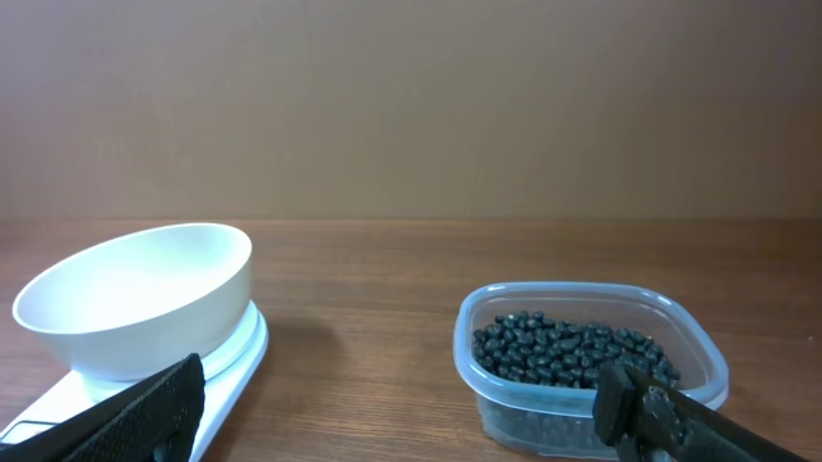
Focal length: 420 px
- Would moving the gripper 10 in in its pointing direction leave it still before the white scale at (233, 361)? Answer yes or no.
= no
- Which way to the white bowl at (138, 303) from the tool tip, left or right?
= left
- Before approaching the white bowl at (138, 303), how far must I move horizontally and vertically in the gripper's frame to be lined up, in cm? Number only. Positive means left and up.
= 25.4, -15.3
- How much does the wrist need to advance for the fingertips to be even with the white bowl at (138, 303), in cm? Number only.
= 25.2
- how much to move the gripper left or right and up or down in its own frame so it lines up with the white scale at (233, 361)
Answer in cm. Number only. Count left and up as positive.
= 14.2, -16.6
